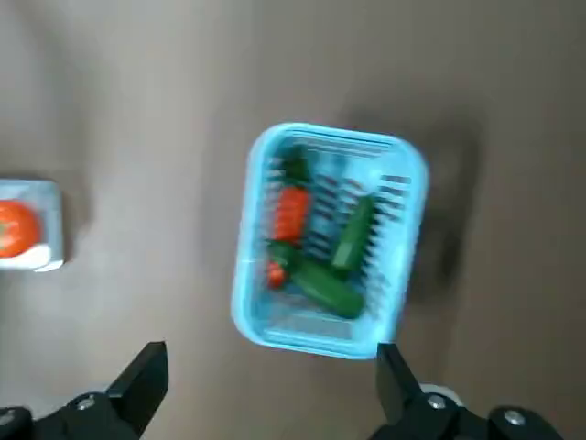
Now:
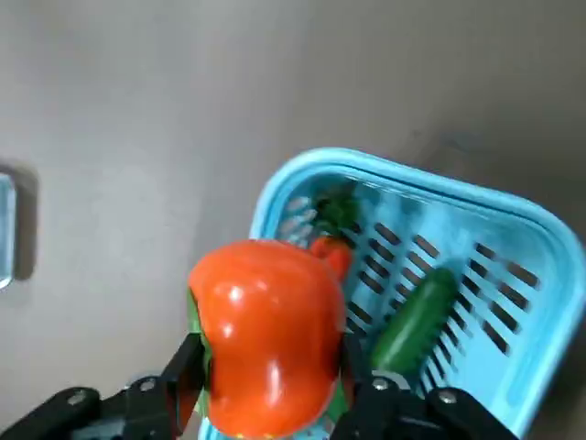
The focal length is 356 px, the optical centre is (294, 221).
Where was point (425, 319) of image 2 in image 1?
[358, 226]
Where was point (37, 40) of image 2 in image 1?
[63, 83]
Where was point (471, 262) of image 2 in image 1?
[379, 187]
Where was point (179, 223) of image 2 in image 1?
[187, 197]
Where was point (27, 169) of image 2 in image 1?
[68, 178]
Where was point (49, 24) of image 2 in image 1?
[72, 71]
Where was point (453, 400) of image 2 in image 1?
on the gripper
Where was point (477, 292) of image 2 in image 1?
[383, 201]
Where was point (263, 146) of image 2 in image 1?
[239, 136]
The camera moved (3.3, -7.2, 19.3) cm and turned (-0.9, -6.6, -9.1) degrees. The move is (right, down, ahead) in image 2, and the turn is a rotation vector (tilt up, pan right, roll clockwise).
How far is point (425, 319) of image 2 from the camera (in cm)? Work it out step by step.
In image 1: (358, 226)
Lens distortion: small
With the camera's turn undone = (358, 226) rotated by (0.9, 6.6, 9.1) degrees = (400, 234)
Shift in y = 234 − 319 = -85 px
Pixels from centre = 234 − 221 = 13 px
Depth = (focal length × move down − pixels from centre × move ahead) ÷ shift = (356 × (-7.2) − 13 × 19.3) ÷ (-85) = (-2563.2 − 250.9) ÷ (-85) = -2814.1 ÷ (-85) = 33.1 cm
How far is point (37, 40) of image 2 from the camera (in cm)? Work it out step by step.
In image 1: (63, 83)
Lens distortion: small
With the camera's turn undone = (63, 83) rotated by (0.9, 6.6, 9.1) degrees = (139, 55)
Shift in x = 139 − 37 = 102 px
Pixels from centre = 139 − 294 = -155 px
Depth = (focal length × move right − pixels from centre × move ahead) ÷ shift = (356 × 3.3 − (-155) × 19.3) ÷ 102 = (1174.8 − (-2991.5)) ÷ 102 = 4166.3 ÷ 102 = 40.8 cm
